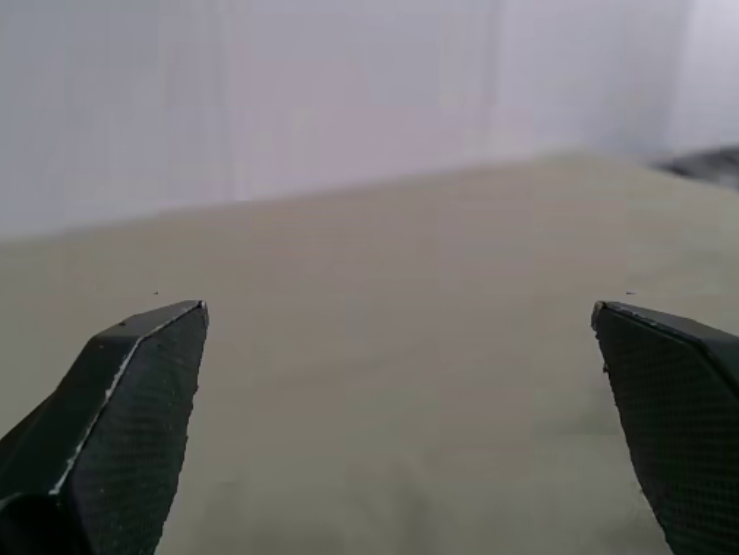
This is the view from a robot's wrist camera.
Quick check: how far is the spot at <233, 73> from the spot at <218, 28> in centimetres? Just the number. 5.0
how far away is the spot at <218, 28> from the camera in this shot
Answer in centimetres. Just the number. 61.8
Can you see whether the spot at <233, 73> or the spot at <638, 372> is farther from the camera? spot at <233, 73>
